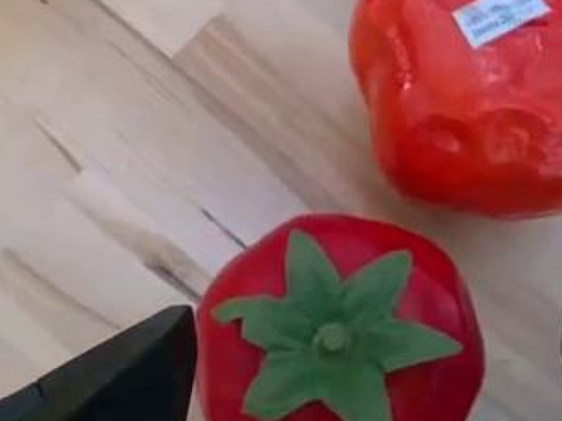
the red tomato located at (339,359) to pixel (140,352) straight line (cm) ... 4.2
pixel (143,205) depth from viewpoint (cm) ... 18.8
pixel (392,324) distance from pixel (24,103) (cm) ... 14.4
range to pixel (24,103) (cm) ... 19.7
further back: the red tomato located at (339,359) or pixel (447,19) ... pixel (447,19)
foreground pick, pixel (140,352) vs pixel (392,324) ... pixel (140,352)
